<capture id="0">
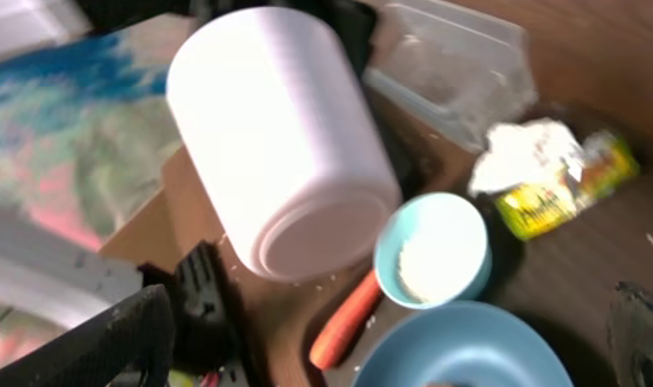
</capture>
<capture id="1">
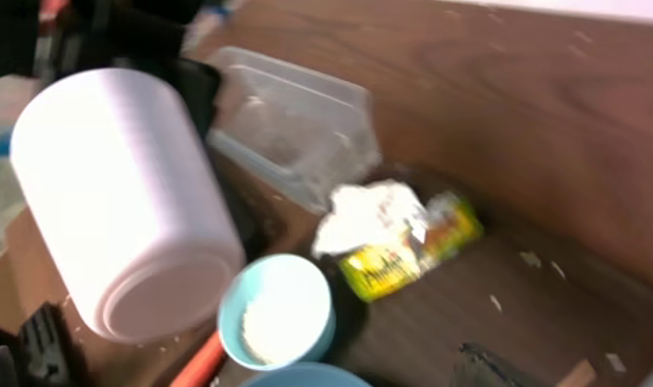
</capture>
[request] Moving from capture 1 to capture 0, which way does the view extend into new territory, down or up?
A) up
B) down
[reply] B
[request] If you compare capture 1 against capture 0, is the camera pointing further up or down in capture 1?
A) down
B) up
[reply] B
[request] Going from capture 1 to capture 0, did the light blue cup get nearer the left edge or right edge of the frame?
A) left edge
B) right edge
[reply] B
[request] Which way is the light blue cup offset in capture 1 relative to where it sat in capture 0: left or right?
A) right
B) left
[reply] B
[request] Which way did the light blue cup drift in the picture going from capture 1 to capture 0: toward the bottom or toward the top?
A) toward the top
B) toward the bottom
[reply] A
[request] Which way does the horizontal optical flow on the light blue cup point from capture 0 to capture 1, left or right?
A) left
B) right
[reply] A
